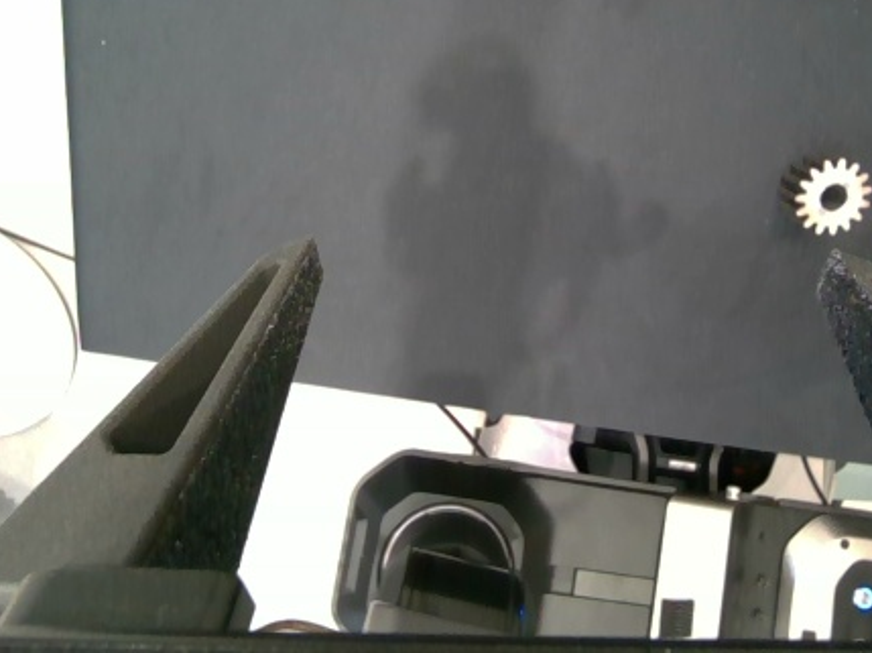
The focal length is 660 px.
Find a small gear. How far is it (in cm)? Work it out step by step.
Position in the image: (826, 188)
Edges: (783, 197), (866, 197)
Span in pixels = 866 - 783 = 83 px
True span ~ 4.5 cm
Distance from the camera = focal length * true span / span in pixels = 660 * 4.5 / 83 = 35.8 cm
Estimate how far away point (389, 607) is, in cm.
34.5
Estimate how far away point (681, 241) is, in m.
0.390
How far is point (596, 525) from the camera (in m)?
0.488
